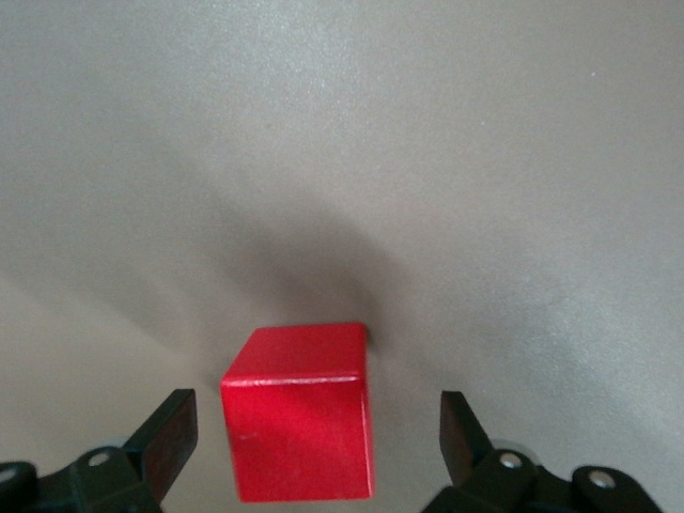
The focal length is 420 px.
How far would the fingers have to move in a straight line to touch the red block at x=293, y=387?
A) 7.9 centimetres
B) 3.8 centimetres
B
